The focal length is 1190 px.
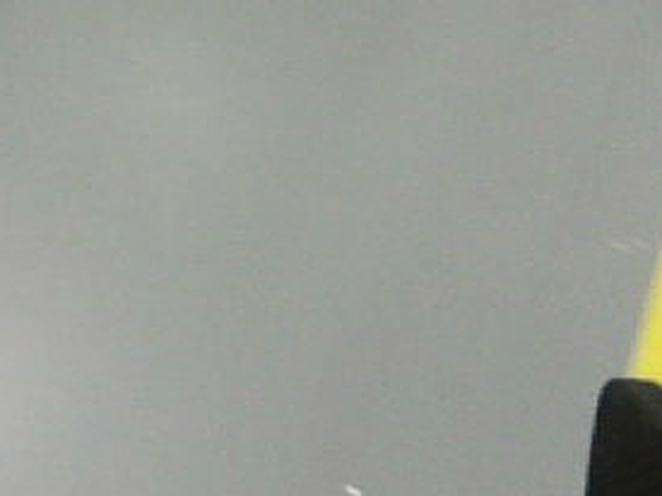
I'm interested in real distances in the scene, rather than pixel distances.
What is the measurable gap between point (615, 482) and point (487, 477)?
114.8 cm

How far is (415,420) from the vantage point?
1278 millimetres

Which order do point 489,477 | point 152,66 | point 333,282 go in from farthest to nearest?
point 152,66 > point 333,282 > point 489,477

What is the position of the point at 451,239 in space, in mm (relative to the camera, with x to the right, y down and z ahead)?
(142, -11, 1428)

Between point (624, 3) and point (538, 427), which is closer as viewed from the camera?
point (538, 427)

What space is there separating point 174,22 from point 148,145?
237 mm

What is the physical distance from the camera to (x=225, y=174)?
4.845 ft

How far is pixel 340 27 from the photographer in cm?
165.2

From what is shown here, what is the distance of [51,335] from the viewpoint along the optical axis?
1.321 m

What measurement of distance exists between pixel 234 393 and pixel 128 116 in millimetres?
440

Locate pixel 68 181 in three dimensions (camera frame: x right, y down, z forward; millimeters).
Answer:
(-327, -82, 1461)

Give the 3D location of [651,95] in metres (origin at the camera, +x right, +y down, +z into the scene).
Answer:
(0.415, -0.201, 1.589)

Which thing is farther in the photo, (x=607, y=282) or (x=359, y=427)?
(x=607, y=282)

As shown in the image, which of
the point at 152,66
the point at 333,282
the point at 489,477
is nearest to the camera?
the point at 489,477

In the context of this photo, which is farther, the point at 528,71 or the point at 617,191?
the point at 528,71

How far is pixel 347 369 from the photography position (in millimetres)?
1311

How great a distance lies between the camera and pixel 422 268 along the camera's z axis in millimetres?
1402

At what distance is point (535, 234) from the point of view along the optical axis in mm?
1439

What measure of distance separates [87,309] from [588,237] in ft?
1.943

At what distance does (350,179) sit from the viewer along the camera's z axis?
4.854 feet

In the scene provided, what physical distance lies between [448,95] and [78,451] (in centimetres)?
67.9

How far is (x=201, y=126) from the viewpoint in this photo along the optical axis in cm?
152.7

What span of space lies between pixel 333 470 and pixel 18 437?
13.04 inches
